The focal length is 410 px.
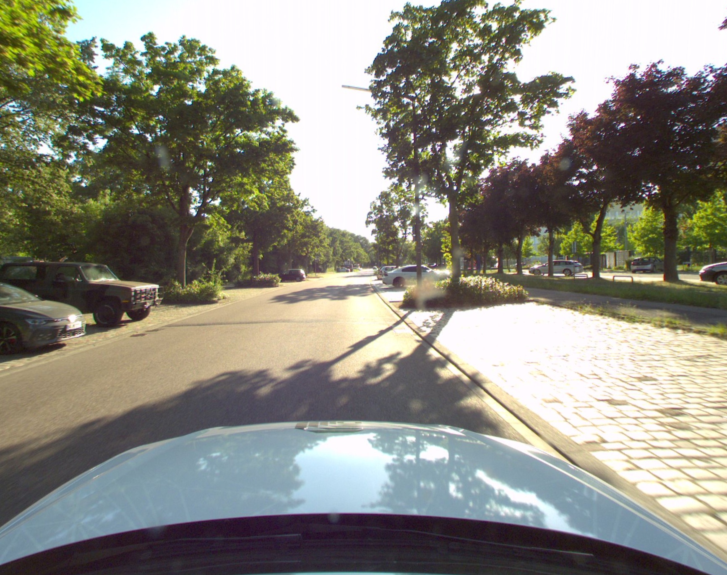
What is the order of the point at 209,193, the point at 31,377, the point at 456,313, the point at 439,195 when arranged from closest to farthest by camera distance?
the point at 31,377 < the point at 456,313 < the point at 439,195 < the point at 209,193

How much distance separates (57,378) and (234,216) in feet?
93.2

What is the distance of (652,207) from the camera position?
20755mm

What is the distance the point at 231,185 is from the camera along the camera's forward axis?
25400mm

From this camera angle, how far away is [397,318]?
1294cm

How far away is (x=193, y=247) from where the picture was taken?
3122cm

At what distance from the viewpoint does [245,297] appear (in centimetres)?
2389

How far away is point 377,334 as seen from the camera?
982 centimetres

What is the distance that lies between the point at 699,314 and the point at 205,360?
10.8 m

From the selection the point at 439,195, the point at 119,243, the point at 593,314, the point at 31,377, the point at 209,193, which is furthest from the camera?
the point at 119,243

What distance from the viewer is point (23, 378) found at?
5.96 metres

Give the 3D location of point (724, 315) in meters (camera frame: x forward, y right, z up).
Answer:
(9.91, 7.86, -0.58)

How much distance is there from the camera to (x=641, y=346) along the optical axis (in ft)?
23.9

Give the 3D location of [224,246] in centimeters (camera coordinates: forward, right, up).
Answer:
(4211, -1509, 435)

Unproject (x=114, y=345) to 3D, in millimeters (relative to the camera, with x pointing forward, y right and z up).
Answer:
(8637, -5610, -1290)

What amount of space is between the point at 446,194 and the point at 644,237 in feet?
129

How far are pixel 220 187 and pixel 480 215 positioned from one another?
100ft

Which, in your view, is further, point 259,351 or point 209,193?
point 209,193

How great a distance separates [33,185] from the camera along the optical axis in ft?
59.7

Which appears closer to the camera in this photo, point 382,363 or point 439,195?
point 382,363

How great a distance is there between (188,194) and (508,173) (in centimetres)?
2984

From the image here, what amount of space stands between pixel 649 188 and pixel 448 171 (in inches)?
435

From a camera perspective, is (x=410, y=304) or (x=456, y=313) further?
(x=410, y=304)
